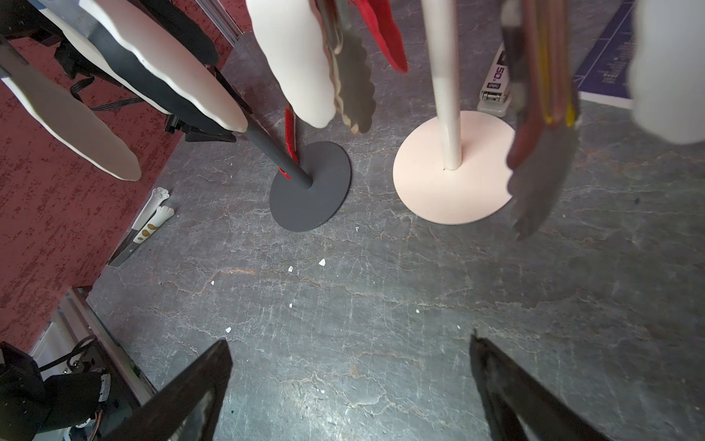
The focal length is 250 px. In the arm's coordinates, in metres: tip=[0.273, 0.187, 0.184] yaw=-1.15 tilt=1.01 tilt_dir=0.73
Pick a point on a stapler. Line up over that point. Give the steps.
Stapler: at (494, 87)
Where the gripper would land: (426, 355)
Offset right in the image ≈ 0.110 m
Offset up in the image ≈ 0.242 m
Image right, in the arm's axes = (cos(yaw), sin(yaw)) = (cos(-1.15), sin(-1.15)) = (0.408, -0.913)
Image up, in the arm's axes = (-sin(yaw), cos(yaw)) = (0.913, 0.408)
Move = offset right × image right + offset up × image up = 0.110 × (0.408, -0.913) + 0.242 × (0.913, 0.408) = (0.266, -0.002) m
Goal = tip + move = (0.273, 0.187) + (0.266, -0.002) = (0.539, 0.185) m
Length of the move = √(0.266² + (-0.002)²) = 0.266 m
Lined up before the move (within 0.02 m)? 0.266 ≥ 0.02, so no
